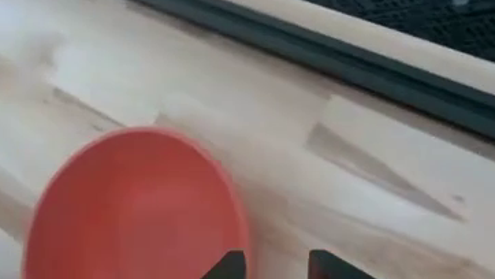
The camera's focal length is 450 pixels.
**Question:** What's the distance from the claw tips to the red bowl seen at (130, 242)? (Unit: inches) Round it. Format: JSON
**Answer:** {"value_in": 9}

